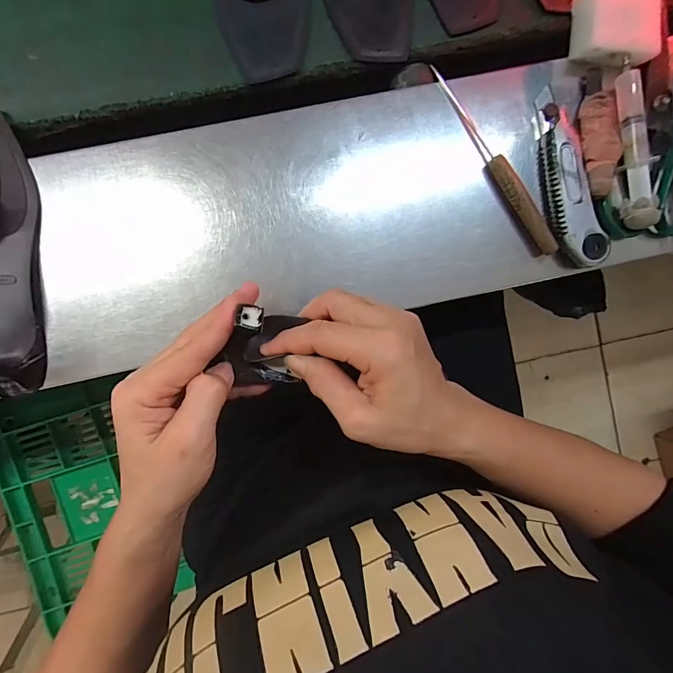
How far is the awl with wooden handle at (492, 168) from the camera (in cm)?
35.0
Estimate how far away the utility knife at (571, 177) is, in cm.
35.3
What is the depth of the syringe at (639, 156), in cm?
35.0
